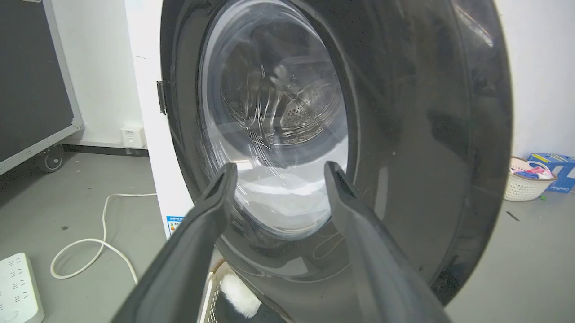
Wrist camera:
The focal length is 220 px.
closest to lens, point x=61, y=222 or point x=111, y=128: Point x=61, y=222
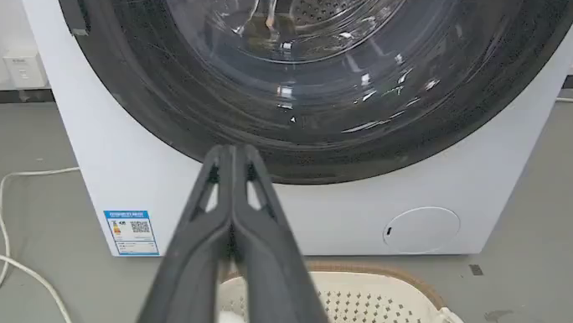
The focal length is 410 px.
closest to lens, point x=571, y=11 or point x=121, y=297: Point x=571, y=11
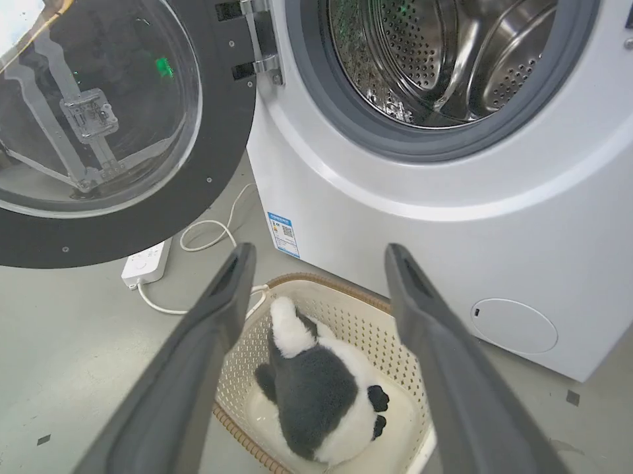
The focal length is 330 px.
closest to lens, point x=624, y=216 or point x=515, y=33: Point x=624, y=216
